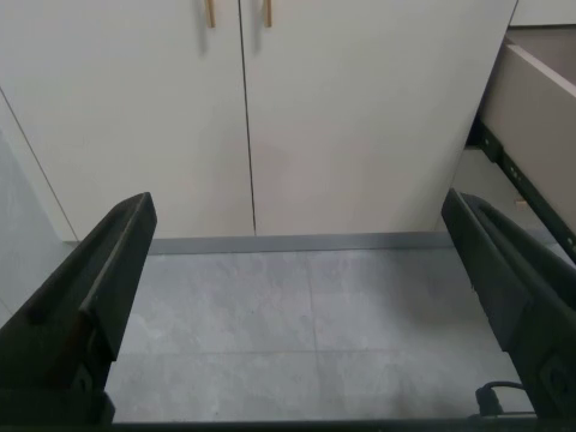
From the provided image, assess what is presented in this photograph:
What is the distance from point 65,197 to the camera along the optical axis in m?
0.835

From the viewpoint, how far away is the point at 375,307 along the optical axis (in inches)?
36.77

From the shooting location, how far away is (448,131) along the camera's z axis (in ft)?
2.441

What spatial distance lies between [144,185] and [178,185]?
0.227ft

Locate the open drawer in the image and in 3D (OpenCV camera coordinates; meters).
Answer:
(562,132), at (0.373, -0.114, 0.546)

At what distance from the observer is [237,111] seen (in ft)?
2.282

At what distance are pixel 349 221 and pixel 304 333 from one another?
276 mm

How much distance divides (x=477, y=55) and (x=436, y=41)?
0.077 meters

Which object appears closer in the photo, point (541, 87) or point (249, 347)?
point (541, 87)

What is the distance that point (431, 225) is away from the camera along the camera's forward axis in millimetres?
933

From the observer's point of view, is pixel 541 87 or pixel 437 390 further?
pixel 437 390

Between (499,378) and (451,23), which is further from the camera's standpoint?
(499,378)

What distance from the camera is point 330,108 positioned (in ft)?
2.291

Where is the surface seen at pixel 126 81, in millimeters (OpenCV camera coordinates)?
(-271, -226, 645)

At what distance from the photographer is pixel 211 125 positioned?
71.6 centimetres

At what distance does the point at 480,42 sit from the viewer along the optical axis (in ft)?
2.052

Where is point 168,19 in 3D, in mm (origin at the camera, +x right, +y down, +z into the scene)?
(-179, -294, 579)

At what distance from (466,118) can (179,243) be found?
0.744 metres
